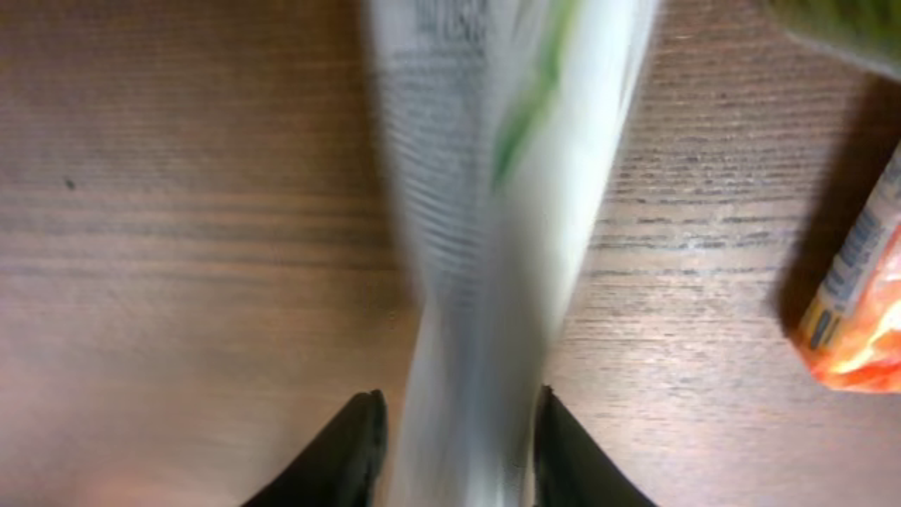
Input: Lateral offset, tool tip to the green-lidded jar?
a) right by 9.0 cm b) left by 9.0 cm
Output: a
Input: How far in the gripper's pointing direction does the green-lidded jar lie beyond the fingertips?
a) 6.1 cm b) 4.1 cm c) 2.8 cm
Output: b
Input: in the cam frame, jaws up or down toward the green-lidded jar
a) down b) up
Output: b
